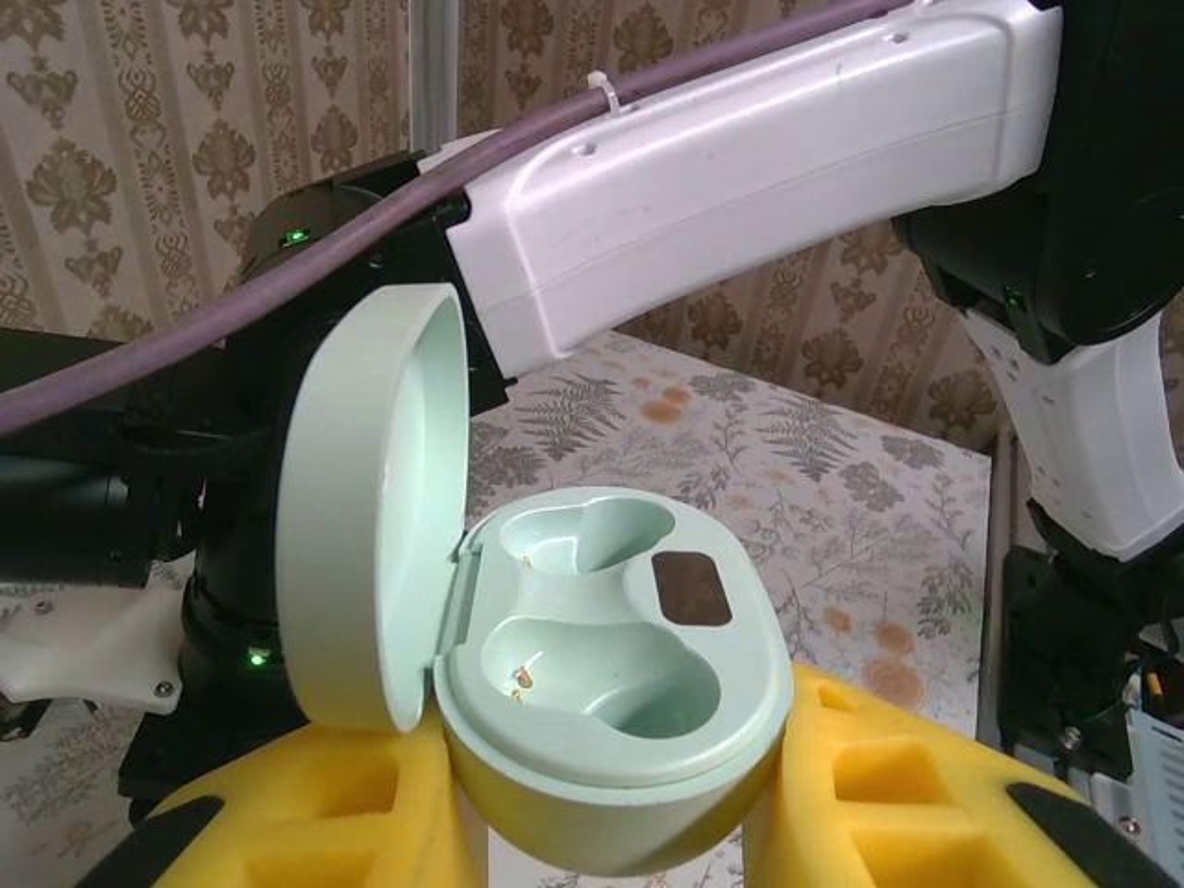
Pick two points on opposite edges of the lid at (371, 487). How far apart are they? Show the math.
Physical size ≈ 4.3 cm
Endpoints: (355, 728), (386, 287)
Size in pixels = √((386 - 355)² + (728 - 287)²) = 442 px
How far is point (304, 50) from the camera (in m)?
0.71
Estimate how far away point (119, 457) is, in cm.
19.2
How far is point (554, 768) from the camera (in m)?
0.07
